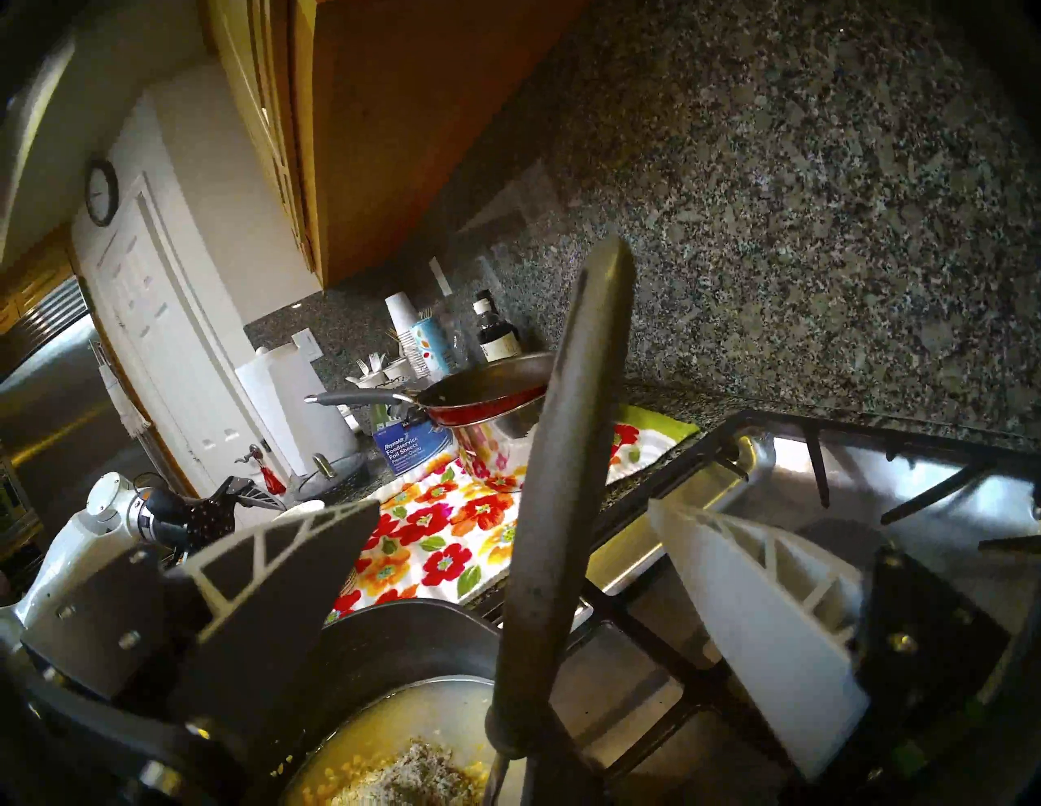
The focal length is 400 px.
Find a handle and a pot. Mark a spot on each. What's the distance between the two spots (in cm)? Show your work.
Handle: at (562, 496), depth ≈ 7.9 cm
Pot: at (489, 404), depth ≈ 40.4 cm
Difference across the image ≈ 3.7 cm
Depth difference = 40.4 - 7.9 = 32.5 cm
Distance = sqrt(difference across the image^2 + depth difference^2) = sqrt(3.7^2 + 32.5^2) = 32.7 cm
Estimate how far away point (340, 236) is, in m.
0.856
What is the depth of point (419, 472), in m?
0.606
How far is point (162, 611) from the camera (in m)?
0.043
